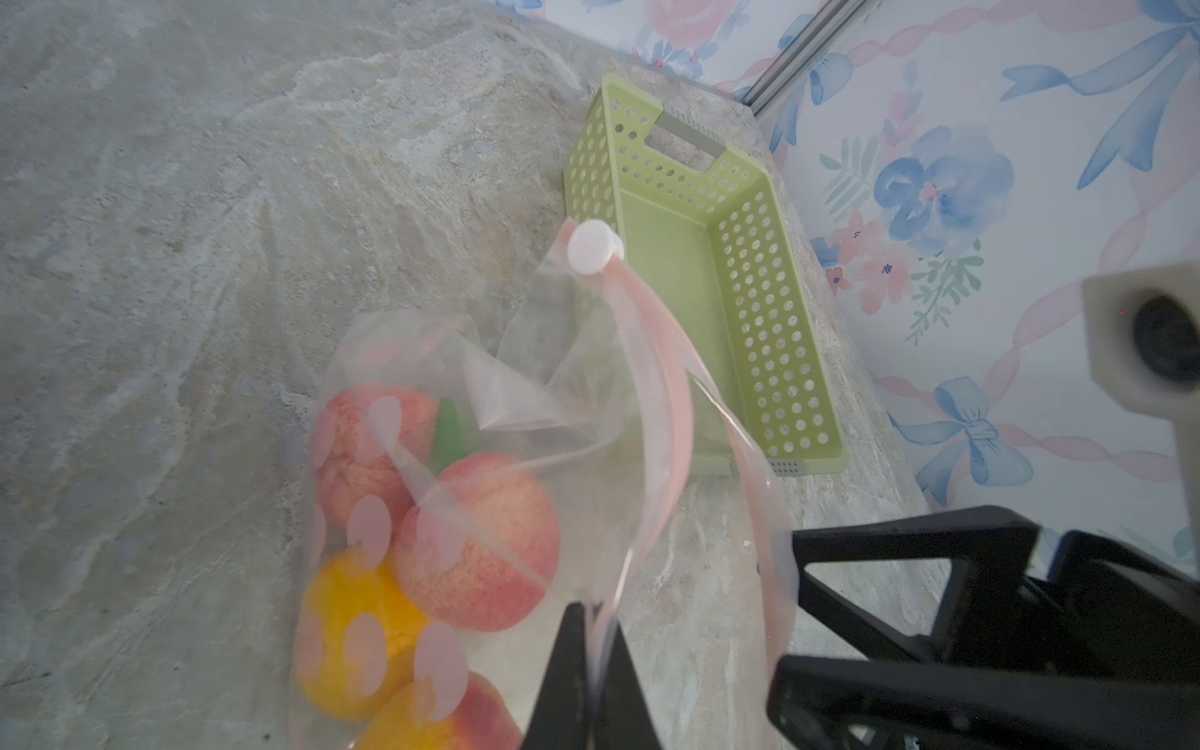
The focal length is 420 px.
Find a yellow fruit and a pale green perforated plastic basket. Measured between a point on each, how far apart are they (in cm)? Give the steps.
Yellow fruit: pixel (360, 620), depth ≈ 15.3 cm
Pale green perforated plastic basket: pixel (697, 225), depth ≈ 47.8 cm
Offset across the image ≈ 32.2 cm
Depth offset = 47.8 - 15.3 = 32.5 cm
Distance = √(offset across the image² + depth offset²) = √(32.2² + 32.5²) = 45.8 cm
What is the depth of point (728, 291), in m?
0.455
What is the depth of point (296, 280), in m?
0.241
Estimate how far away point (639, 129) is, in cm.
37.0
